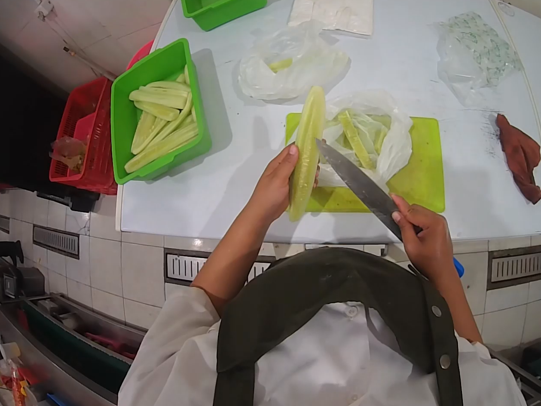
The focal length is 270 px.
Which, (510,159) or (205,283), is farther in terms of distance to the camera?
(510,159)

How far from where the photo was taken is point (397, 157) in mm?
440

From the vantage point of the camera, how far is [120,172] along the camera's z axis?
510 mm

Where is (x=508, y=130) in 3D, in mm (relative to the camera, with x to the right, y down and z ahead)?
(530, -164, 400)

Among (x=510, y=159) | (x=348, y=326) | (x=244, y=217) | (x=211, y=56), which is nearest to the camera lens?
(x=348, y=326)

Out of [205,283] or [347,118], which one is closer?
[205,283]

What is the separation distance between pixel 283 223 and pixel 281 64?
36.1cm

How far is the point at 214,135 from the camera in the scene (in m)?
0.565

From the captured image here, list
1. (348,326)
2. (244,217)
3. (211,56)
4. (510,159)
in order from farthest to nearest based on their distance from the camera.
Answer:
1. (211,56)
2. (510,159)
3. (244,217)
4. (348,326)

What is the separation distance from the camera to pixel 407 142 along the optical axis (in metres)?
0.437

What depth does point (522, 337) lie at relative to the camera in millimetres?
1048

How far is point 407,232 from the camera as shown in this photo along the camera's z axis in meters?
0.318

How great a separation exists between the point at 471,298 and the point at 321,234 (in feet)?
4.496

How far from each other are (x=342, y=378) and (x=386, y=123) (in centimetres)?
47.2

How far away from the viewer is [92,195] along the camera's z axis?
1.727 m

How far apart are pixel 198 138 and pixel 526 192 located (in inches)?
28.47

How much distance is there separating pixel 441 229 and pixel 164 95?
0.626 m

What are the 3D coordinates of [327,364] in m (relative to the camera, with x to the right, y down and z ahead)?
(0.039, 0.126, 0.174)

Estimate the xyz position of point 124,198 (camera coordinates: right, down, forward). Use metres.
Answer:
(-0.382, -0.008, 0.613)

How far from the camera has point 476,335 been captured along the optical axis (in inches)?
11.26

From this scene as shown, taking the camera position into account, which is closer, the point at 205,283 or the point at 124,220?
the point at 205,283

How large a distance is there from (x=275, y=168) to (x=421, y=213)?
0.205 metres

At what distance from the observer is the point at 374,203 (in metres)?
0.348
